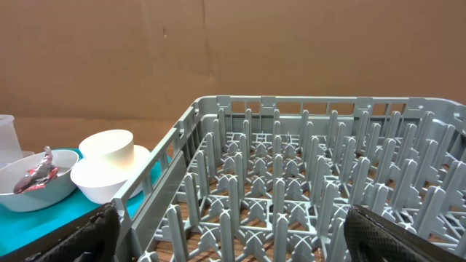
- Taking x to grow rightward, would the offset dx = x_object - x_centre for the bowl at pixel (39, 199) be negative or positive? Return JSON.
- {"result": "negative"}
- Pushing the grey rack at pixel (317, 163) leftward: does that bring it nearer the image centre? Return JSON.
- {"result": "yes"}
